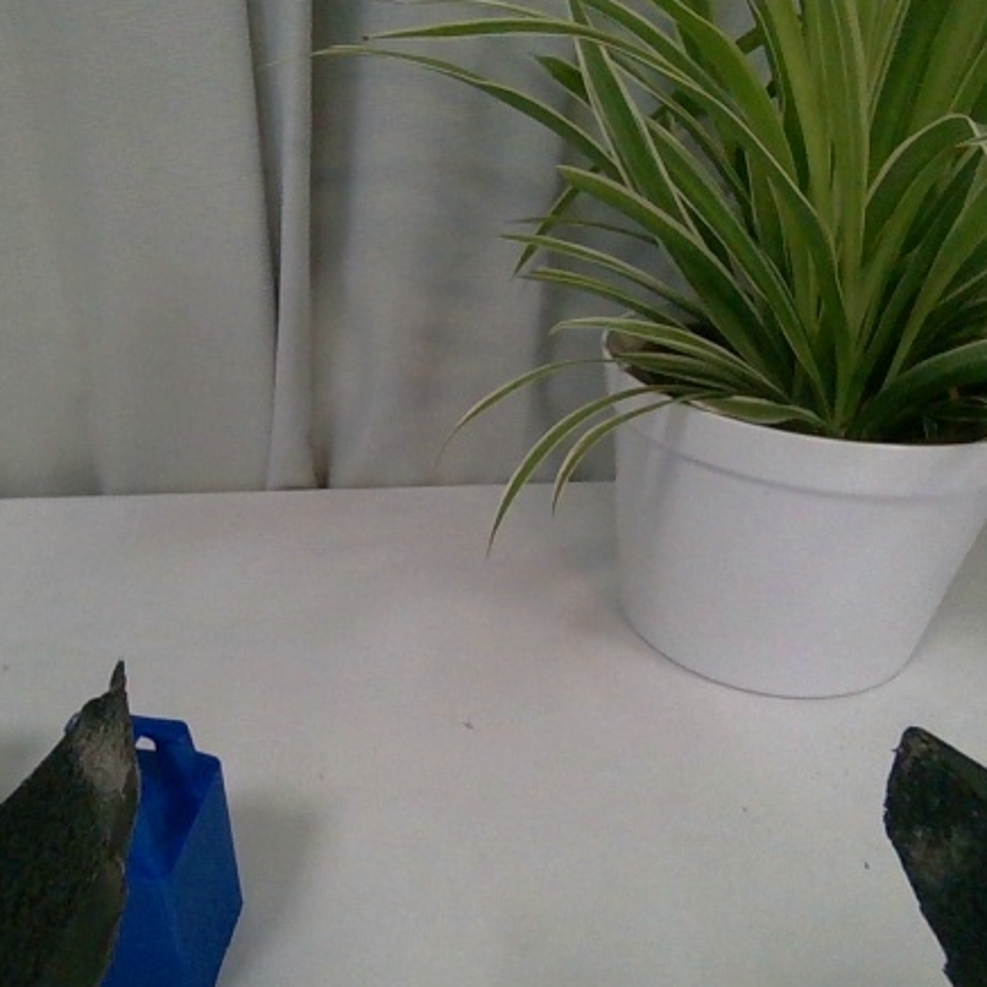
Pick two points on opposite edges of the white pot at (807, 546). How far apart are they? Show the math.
True size ≈ 14.1 cm
Edges: (616, 546), (960, 562)
Size in pixels = √((960 − 616)² + (562 − 546)²) = 344 px
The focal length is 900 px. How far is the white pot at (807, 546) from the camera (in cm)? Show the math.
Depth = focal length × true size / size in pixels = 900 × 14.1 / 344 = 36.9 cm
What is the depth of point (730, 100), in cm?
30.6
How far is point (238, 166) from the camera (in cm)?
42.9
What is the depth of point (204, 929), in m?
0.266
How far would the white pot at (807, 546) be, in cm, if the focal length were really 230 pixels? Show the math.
Depth = focal length × true size / size in pixels = 230 × 14.1 / 344 = 9.4 cm
